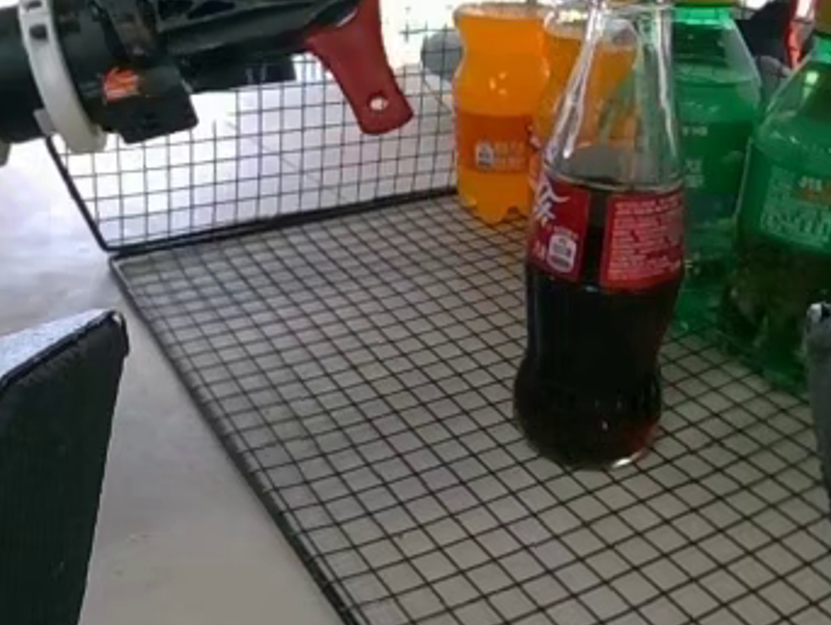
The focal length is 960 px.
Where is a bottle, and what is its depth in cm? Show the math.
Pixel: (598, 251)
Endpoints: (537, 200), (684, 222)
Span in pixels = sqrt((684 - 537)**2 + (222 - 200)**2) = 149 px
Actual span ~ 5.0 cm
Depth = focal length * actual span / span in pixels = 960 * 5.0 / 149 = 32.2 cm
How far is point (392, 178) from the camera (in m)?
0.62
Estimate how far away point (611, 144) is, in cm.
31.5
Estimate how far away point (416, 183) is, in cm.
61.7
